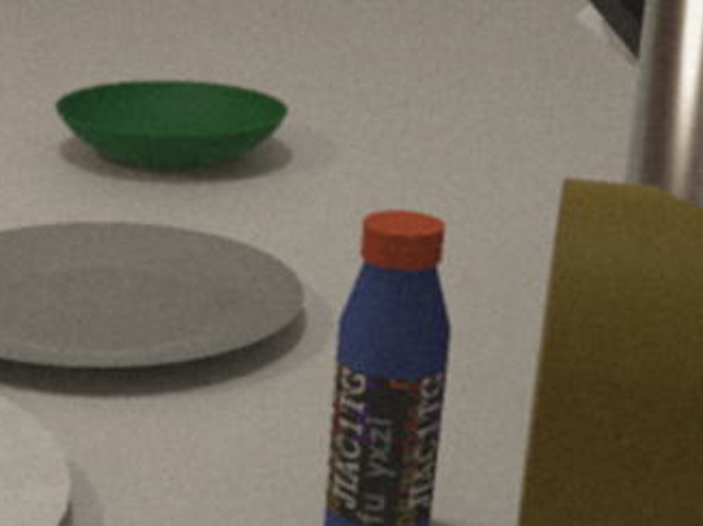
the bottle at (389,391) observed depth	53 cm
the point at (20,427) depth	61 cm
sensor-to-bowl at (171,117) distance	115 cm
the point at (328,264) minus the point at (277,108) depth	-23 cm
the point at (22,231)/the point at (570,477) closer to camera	the point at (570,477)
